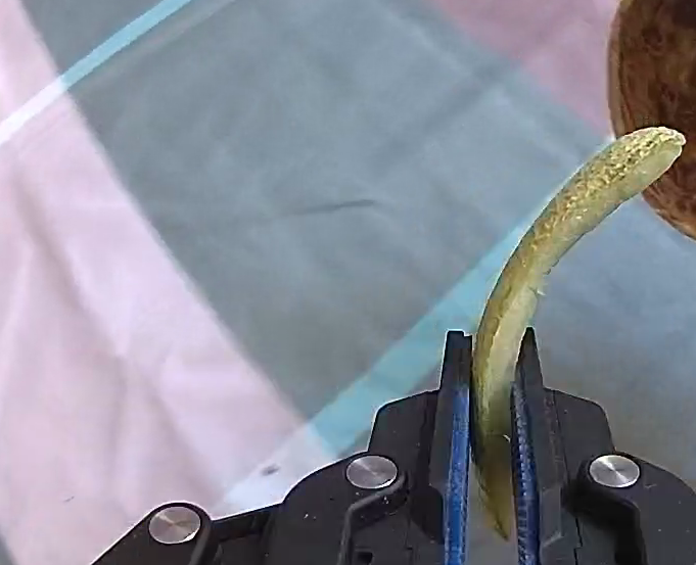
Behind the curved green melon rind slice located at (564, 226), at a greater camera distance, sits the spot at (357, 81), by sixteen centimetres.
The curved green melon rind slice located at (564, 226) lies at a distance from the spot at (222, 340) of about fifteen centimetres.
Comparing how far the spot at (87, 190) and the spot at (689, 203) are from the camera, the nearer is the spot at (689, 203).
Comparing the spot at (122, 467) and the spot at (570, 423), the smaller distance from the camera belongs to the spot at (570, 423).
The spot at (222, 340) appears at a camera distance of twenty-two centimetres.
The range from the camera to the spot at (149, 242) is twenty-four centimetres.
Taking depth into account, the spot at (122, 467) and the spot at (87, 190) are eleven centimetres apart.
